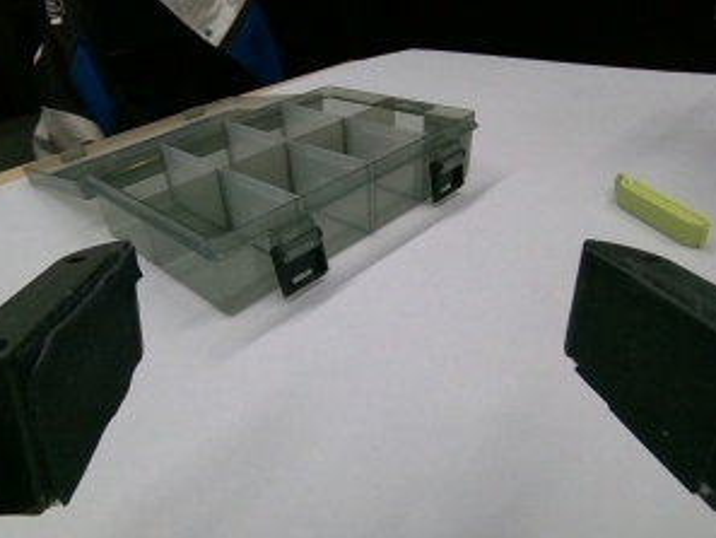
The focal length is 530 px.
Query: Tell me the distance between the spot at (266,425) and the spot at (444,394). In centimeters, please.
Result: 6.4 centimeters.
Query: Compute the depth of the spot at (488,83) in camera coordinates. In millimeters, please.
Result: 529 millimeters.
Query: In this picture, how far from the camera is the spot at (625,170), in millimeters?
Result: 341 millimeters.
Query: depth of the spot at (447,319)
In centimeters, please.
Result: 22.4 centimeters.
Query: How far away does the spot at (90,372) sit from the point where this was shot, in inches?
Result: 3.0 inches.
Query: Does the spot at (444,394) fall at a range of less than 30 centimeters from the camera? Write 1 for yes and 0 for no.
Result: 1
